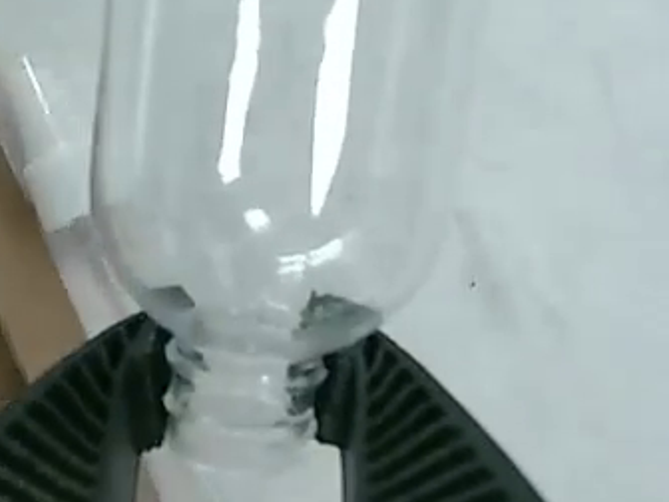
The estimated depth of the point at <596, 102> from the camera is 21.6 cm.
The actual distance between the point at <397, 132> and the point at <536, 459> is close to 9.0 cm.
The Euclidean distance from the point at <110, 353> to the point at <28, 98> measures 12.1 cm.
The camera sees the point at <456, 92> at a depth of 21.6 cm.
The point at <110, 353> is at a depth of 12.1 cm.
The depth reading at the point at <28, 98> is 22.0 cm.
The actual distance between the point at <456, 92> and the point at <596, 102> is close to 3.3 cm.
